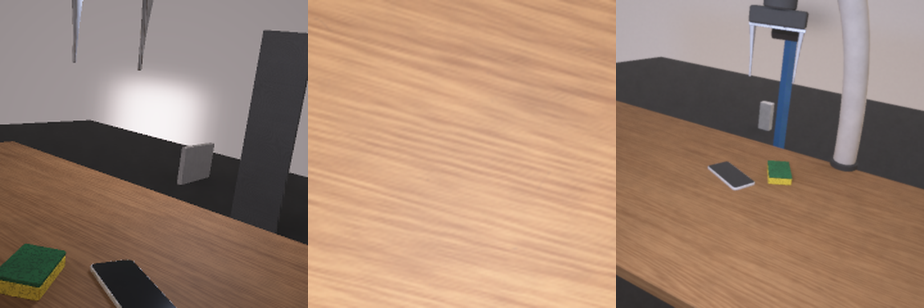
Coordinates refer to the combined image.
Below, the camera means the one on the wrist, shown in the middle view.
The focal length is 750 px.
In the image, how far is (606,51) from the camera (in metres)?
0.420

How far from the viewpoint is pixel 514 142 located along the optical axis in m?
0.457

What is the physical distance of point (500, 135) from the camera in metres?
0.455

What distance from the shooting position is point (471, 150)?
462 millimetres
